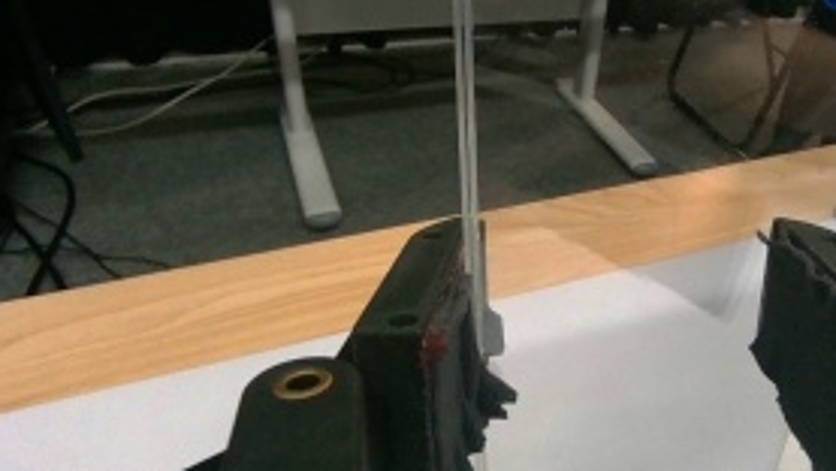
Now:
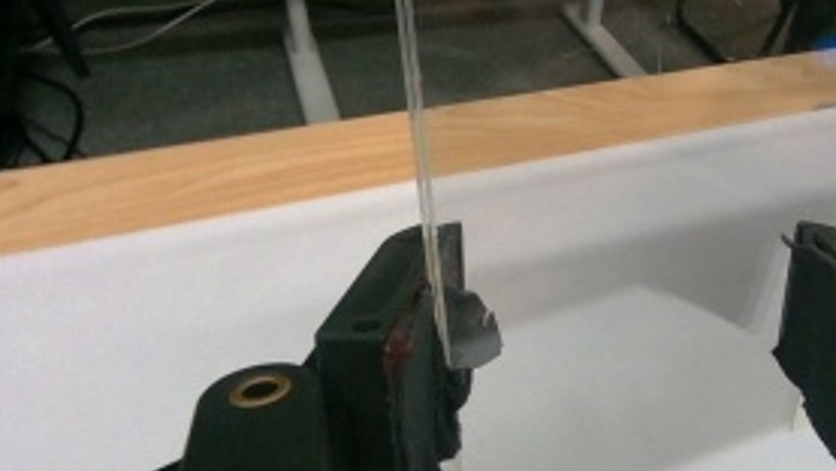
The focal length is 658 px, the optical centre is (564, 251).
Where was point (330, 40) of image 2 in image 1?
[327, 118]
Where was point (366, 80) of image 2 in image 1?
[362, 157]
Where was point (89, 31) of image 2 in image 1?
[84, 113]
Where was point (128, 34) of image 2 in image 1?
[124, 115]
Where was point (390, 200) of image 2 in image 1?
hidden
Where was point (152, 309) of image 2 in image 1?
out of view
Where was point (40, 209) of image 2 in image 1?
[9, 352]
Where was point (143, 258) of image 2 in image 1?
[119, 418]
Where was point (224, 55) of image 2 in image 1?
[220, 135]
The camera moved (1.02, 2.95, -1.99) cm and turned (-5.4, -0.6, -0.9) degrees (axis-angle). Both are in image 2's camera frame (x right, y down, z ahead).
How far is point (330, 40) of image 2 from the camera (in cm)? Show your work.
In image 1: (327, 118)
Lens distortion: small
With the camera's turn undone = (327, 118) rotated by (5.4, 0.6, 0.9) degrees = (332, 49)
Disparity in y = 49 - 40 = 9 px, too small to triangulate
Depth: about 167.4 cm
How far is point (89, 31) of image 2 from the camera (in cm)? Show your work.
In image 1: (84, 113)
Lens distortion: small
With the camera's turn undone = (84, 113) rotated by (5.4, 0.6, 0.9) degrees = (85, 40)
Disparity in y = 40 - 31 = 9 px, too small to triangulate
Depth: about 154.8 cm
